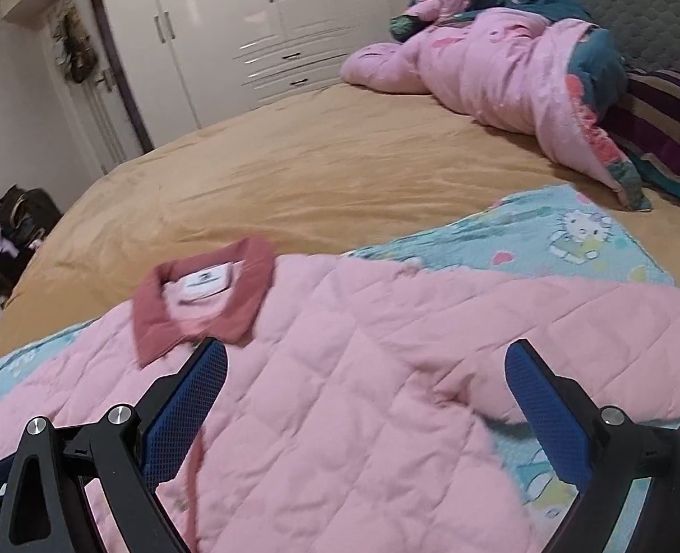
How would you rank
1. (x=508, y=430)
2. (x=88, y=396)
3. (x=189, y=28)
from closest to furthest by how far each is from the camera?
(x=508, y=430)
(x=88, y=396)
(x=189, y=28)

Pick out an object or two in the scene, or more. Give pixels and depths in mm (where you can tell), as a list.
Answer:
- grey headboard (678, 2)
- crumpled pink quilt (509, 69): 497 mm

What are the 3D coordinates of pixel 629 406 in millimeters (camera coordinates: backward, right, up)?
(-191, 229, -114)

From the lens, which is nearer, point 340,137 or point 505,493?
point 505,493

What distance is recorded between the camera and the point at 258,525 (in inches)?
8.44

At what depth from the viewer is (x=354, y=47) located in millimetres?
2048

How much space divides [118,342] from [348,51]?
238.0 cm

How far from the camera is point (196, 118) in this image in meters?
2.135

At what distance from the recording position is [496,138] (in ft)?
2.132

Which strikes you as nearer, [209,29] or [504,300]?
[504,300]

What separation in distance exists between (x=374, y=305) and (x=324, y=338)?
0.059m

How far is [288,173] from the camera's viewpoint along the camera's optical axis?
0.746 m

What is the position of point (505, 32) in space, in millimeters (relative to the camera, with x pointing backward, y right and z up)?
(-506, 328, 489)

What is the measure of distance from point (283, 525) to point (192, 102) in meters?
2.524

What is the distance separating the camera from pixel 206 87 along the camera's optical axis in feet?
6.611

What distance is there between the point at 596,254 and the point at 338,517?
0.405m

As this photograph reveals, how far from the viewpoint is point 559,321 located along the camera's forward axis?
25.6cm

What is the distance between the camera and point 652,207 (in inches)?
14.34
